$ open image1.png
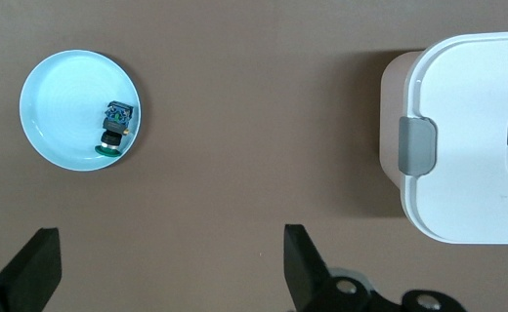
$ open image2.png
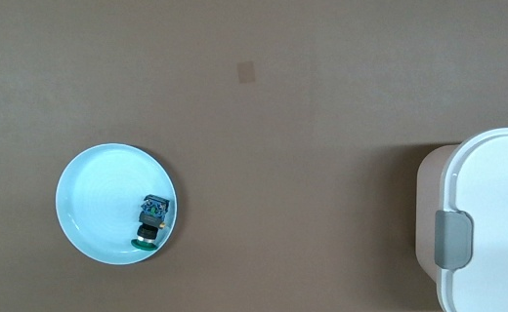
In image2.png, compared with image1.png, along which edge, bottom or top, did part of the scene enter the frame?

Top

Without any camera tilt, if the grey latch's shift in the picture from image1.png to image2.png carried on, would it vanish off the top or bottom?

Bottom

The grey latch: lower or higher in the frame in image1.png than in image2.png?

Higher

